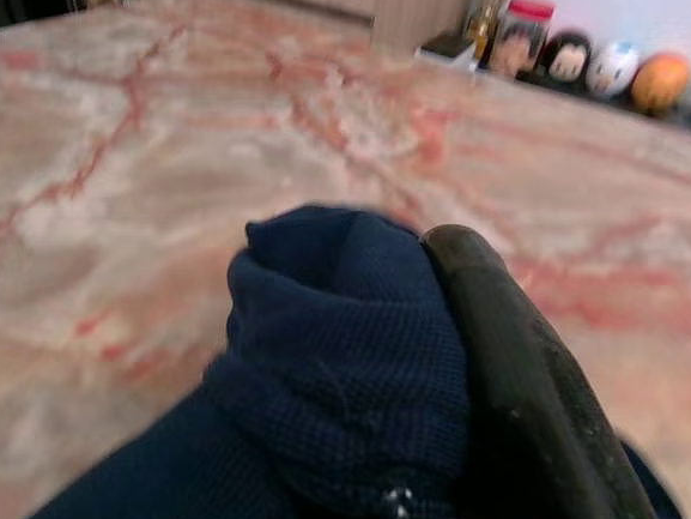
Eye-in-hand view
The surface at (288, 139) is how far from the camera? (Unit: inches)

Estimated at 15.7 inches.

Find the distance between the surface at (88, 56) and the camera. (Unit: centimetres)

I'd say 49.5 centimetres.

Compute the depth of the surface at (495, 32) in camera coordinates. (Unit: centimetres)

That's 112.9 centimetres.

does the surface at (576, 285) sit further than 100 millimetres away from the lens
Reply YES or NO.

YES

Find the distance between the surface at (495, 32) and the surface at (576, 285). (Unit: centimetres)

Just about 101.5 centimetres.

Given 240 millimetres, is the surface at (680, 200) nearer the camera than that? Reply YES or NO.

NO

